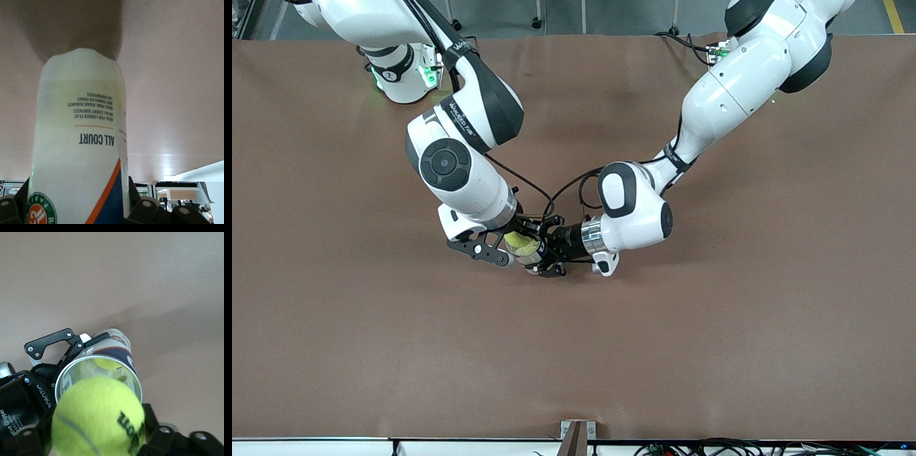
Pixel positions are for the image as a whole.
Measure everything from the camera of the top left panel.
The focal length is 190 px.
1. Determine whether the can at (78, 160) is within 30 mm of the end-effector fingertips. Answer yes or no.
No.
